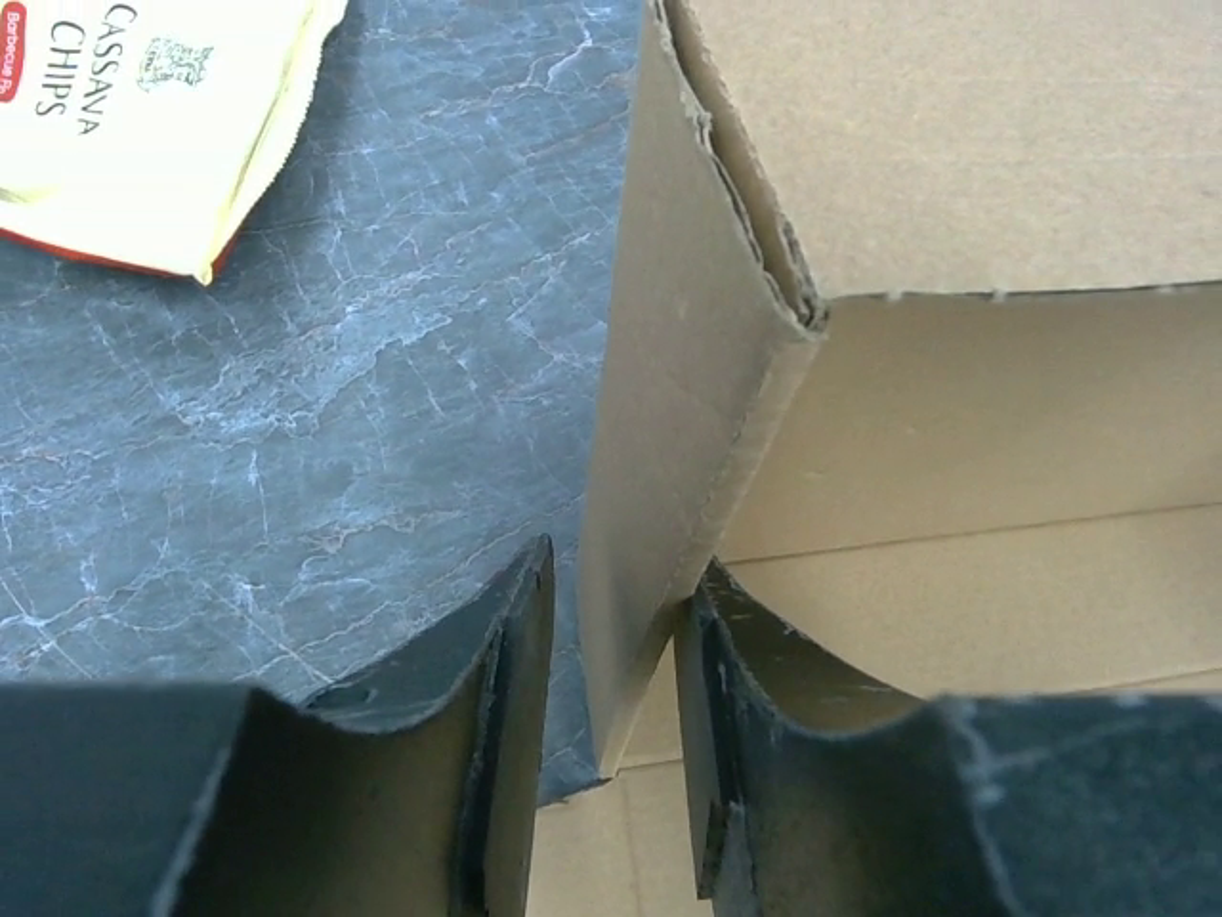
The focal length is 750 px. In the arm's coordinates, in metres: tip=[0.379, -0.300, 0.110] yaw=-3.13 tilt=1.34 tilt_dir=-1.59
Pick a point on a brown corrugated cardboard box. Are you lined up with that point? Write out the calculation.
Brown corrugated cardboard box: pixel (804, 239)
Spot straight below the gripper: (611, 558)
Offset right in the picture: about 0.009 m
Offset up in the picture: about -0.001 m
Picture right, in the arm's axes = (cos(yaw), sin(yaw)) = (cos(-3.13), sin(-3.13)) = (-1.000, -0.012)
Picture up, in the arm's axes = (-sin(yaw), cos(yaw)) = (0.012, -1.000)
Move = offset right * picture right + offset up * picture up = 0.009 * (-1.000, -0.012) + (-0.001) * (0.012, -1.000) = (-0.009, 0.001) m
Goal = tip + move = (0.379, -0.300) + (-0.009, 0.001) = (0.370, -0.299) m
Length of the move = sqrt((-0.009)^2 + 0.001^2) = 0.009 m
Lined up (within 0.02 m)? 0.009 < 0.02, so yes
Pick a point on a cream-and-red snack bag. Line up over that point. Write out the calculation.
Cream-and-red snack bag: pixel (155, 113)
Spot straight below the gripper: (611, 558)
Offset right in the picture: about -0.156 m
Offset up in the picture: about 0.178 m
Picture right, in the arm's axes = (cos(yaw), sin(yaw)) = (cos(-3.13), sin(-3.13)) = (-1.000, -0.012)
Picture up, in the arm's axes = (-sin(yaw), cos(yaw)) = (0.012, -1.000)
Move = offset right * picture right + offset up * picture up = -0.156 * (-1.000, -0.012) + 0.178 * (0.012, -1.000) = (0.158, -0.176) m
Goal = tip + move = (0.379, -0.300) + (0.158, -0.176) = (0.537, -0.476) m
Length of the move = sqrt(0.158^2 + (-0.176)^2) = 0.237 m
Already lined up (within 0.02 m)? 0.237 >= 0.02, so no
